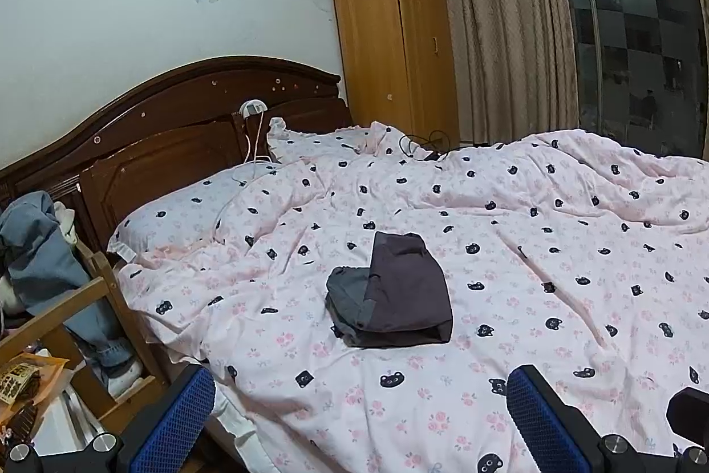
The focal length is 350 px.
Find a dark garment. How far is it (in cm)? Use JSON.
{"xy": [395, 291], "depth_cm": 50.6}
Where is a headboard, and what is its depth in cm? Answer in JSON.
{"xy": [195, 134], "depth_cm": 117.3}
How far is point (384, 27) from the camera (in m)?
1.52
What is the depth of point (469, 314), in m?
0.55
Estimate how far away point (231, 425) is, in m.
0.46
